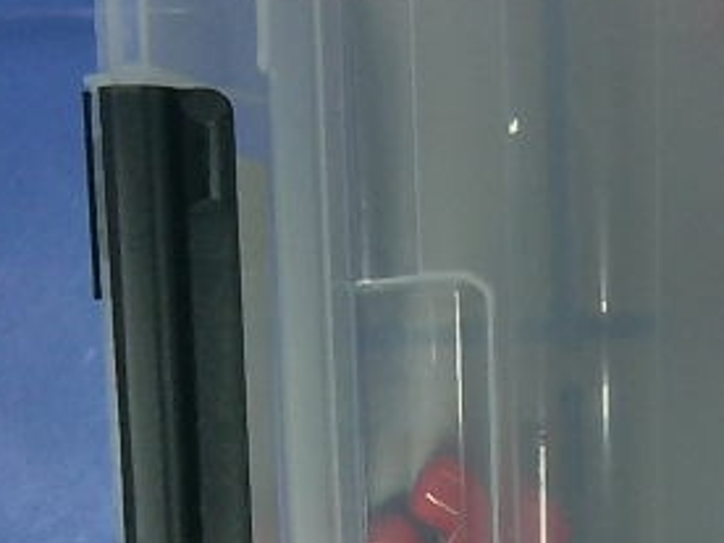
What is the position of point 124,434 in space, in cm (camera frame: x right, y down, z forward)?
(-6.1, 4.2, 31.7)

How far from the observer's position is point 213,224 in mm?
321

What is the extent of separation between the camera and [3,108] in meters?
0.491

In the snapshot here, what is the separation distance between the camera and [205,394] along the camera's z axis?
1.060ft

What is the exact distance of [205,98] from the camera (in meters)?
0.321

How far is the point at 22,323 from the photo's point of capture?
0.495 metres

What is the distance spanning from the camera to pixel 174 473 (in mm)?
319

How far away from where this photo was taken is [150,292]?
1.036 ft

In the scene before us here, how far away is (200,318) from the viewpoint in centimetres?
32.2

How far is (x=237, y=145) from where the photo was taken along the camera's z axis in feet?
1.094
